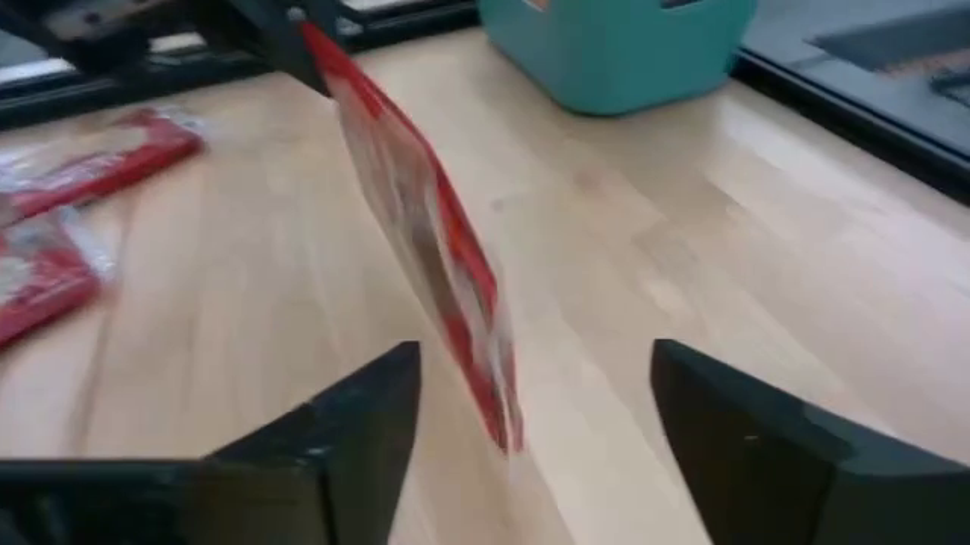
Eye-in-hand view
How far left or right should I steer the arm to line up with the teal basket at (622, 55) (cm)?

8.3 centimetres right, more or less.

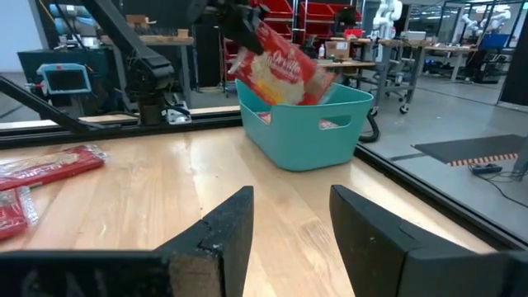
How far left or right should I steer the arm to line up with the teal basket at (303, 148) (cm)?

4.8 centimetres right, more or less.

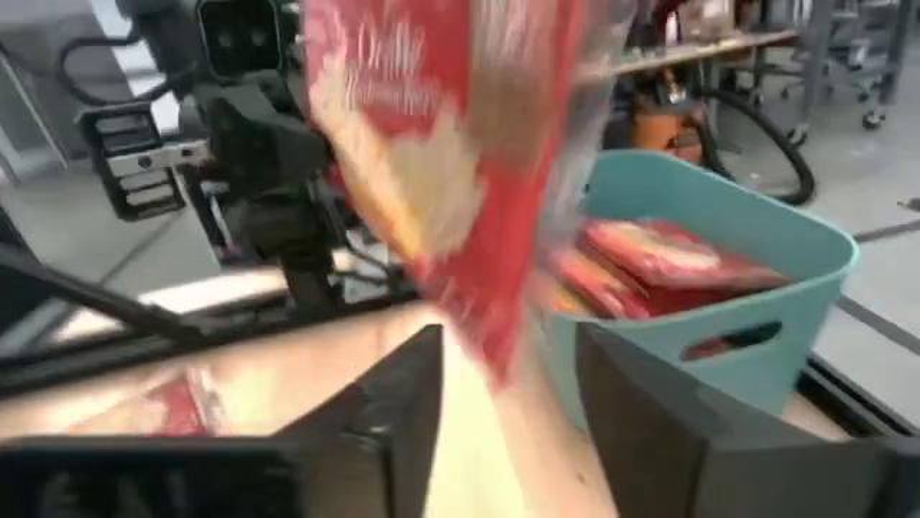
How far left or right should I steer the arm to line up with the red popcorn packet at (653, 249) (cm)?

12.7 centimetres right, more or less.

